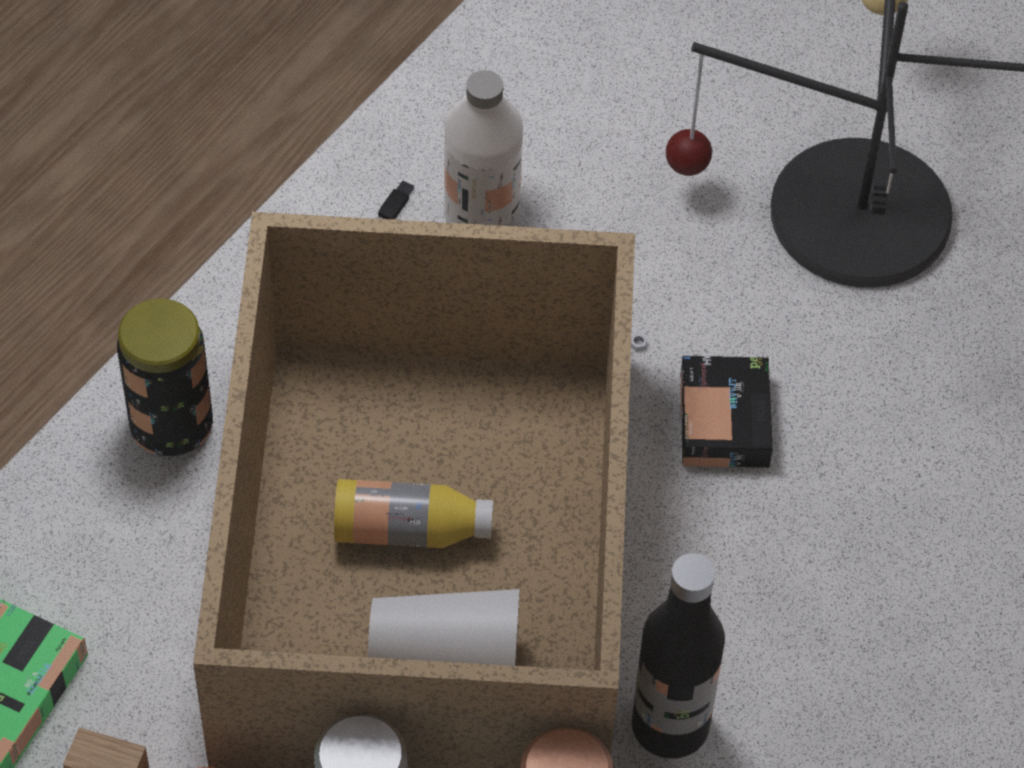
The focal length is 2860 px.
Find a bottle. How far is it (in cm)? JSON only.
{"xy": [679, 664], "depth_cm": 205.3}
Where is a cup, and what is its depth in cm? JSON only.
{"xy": [446, 627], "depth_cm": 213.5}
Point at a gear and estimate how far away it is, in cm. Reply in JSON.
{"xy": [878, 198], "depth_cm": 220.7}
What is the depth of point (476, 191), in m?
2.380
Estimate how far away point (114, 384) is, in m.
2.350
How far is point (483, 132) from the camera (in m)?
2.331
